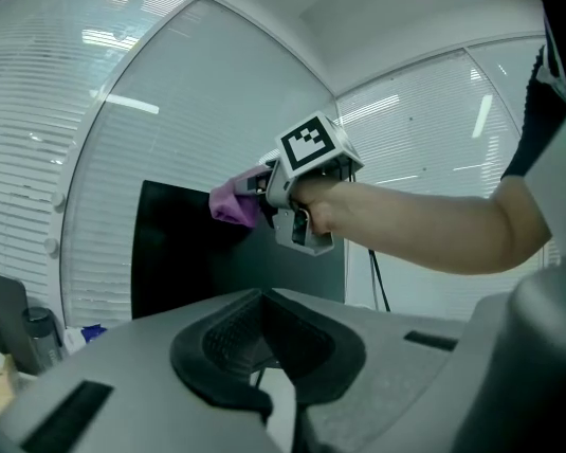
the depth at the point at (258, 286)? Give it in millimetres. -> Along the camera's viewing axis, the point at (258, 286) is 312mm out.
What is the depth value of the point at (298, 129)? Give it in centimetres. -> The point at (298, 129) sits 17.2cm from the camera.
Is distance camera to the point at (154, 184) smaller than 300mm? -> yes
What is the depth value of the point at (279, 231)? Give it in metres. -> Relative to the camera, the point at (279, 231) sits at a depth of 0.218m.
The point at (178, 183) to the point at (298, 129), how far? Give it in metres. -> The segment joining the point at (178, 183) and the point at (298, 129) has a length of 0.327m.
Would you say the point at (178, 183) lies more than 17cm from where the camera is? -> yes
